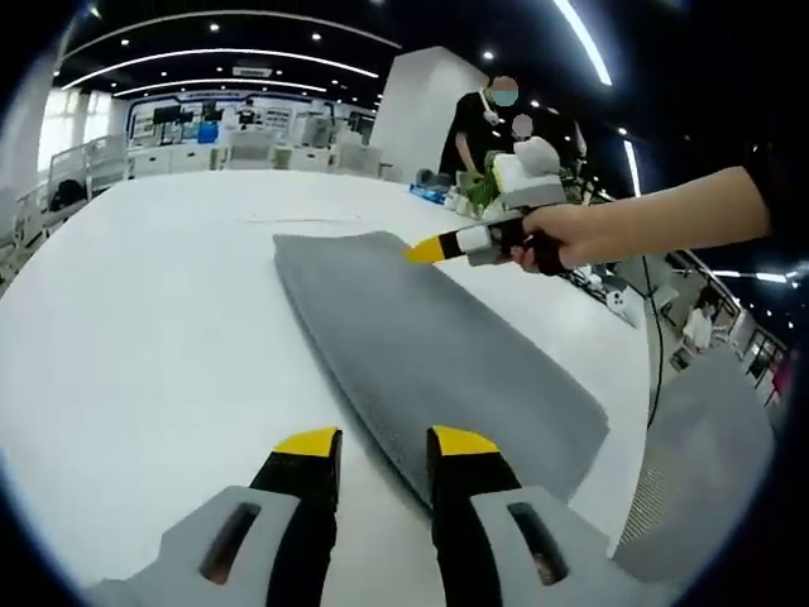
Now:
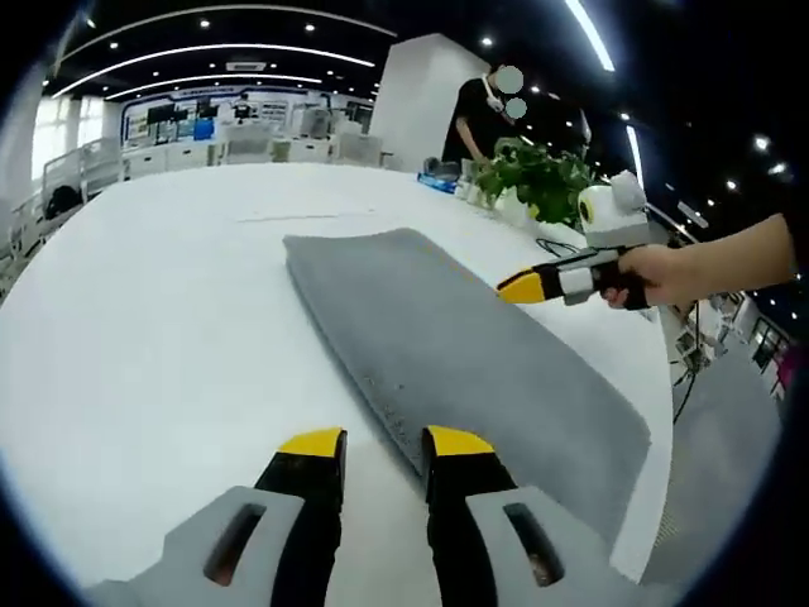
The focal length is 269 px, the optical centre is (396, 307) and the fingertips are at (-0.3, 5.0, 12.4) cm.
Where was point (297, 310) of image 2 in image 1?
[286, 310]
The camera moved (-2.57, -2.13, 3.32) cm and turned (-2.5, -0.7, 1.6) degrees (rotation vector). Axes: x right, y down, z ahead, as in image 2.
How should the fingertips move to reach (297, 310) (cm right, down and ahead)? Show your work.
Same point in image 1: (286, 310)
Lens distortion: small
With the camera's turn undone = (286, 310) rotated by (2.5, 0.7, -1.6) degrees = (290, 301)
Disparity in y = 301 - 310 = -9 px, too small to triangulate
Depth ~ 20.2 cm
Right of the camera ~ -7.8 cm
Down from the camera ~ 0.2 cm
Offset = (right, down, depth) - fingertips = (-7.8, 0.2, 20.2) - (-0.3, 5.0, 12.4) = (-7.5, -4.8, 7.8) cm
Is that point where the fingertips would close? no
